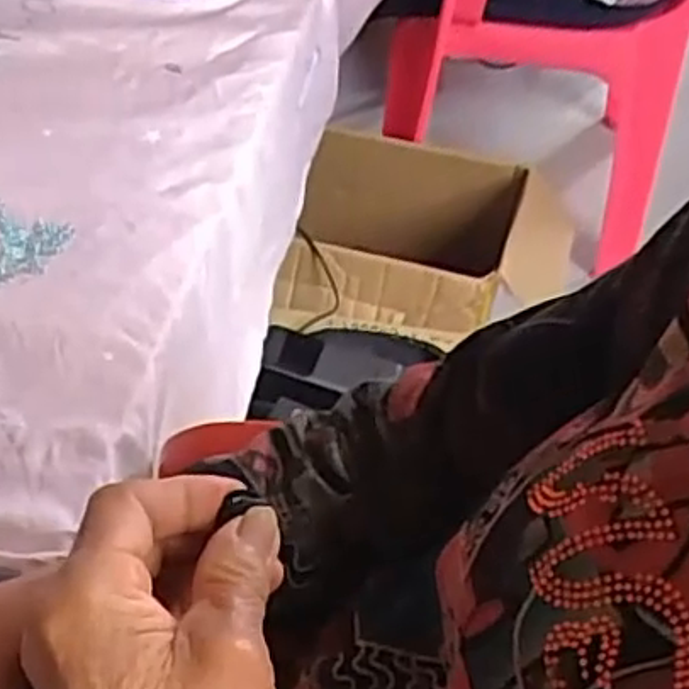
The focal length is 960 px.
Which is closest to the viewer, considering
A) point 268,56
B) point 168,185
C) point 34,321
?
point 34,321

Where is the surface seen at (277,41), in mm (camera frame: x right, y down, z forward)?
(-54, -221, 747)

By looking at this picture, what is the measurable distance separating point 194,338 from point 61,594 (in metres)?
0.398

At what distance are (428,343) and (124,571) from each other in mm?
754

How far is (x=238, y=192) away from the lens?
63.3 centimetres

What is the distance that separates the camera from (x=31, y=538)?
0.420m

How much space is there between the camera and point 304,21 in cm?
78.2

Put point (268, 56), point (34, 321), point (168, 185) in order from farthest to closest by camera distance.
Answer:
point (268, 56) → point (168, 185) → point (34, 321)

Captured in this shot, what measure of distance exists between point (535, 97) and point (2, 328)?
1.348 m

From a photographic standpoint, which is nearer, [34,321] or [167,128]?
[34,321]

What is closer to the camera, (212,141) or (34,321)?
(34,321)

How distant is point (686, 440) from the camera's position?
241 millimetres

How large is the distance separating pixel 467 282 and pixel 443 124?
0.714 meters

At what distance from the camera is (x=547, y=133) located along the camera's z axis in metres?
1.754

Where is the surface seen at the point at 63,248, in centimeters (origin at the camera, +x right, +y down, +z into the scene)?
(-16.9, -5.7, 57.0)

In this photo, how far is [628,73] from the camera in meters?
1.236

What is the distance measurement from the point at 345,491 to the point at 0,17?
0.560m

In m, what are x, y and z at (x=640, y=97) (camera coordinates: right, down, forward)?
(0.342, -0.286, 1.262)

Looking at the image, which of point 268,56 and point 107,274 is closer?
point 107,274

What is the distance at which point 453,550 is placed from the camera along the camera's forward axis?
0.974 feet

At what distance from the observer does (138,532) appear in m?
0.249

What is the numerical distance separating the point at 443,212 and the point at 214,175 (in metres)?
0.590

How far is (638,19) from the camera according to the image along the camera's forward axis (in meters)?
1.172
